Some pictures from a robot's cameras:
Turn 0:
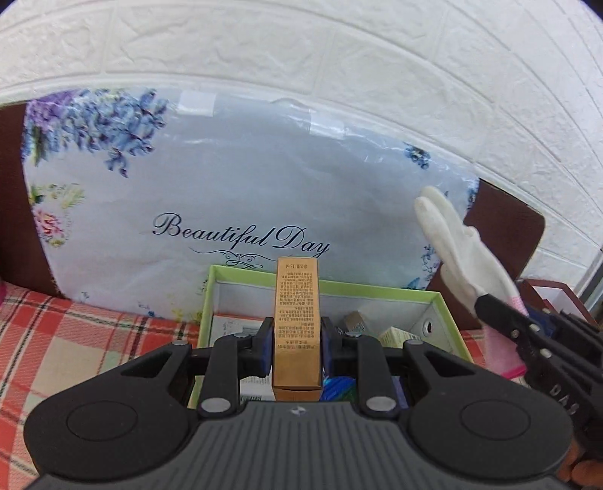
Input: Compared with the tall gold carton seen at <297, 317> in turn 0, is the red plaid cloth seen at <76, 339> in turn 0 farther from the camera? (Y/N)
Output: Y
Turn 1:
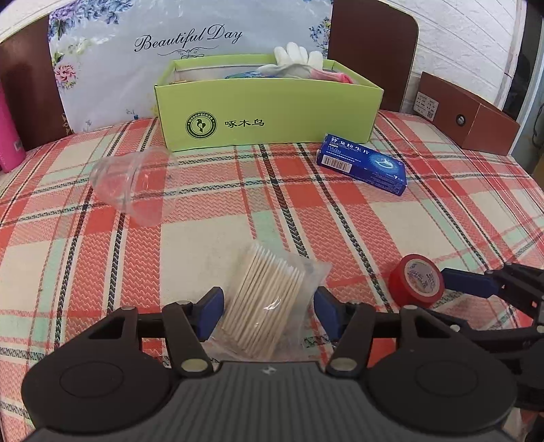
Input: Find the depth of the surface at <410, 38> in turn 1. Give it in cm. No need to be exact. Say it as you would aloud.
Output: Thirty-five centimetres
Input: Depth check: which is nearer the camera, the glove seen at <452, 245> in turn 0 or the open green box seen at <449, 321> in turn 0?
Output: The glove
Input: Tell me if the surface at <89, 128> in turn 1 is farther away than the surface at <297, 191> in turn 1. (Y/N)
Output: Y
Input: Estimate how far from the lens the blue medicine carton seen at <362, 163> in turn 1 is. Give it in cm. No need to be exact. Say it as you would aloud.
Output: Twenty-seven centimetres
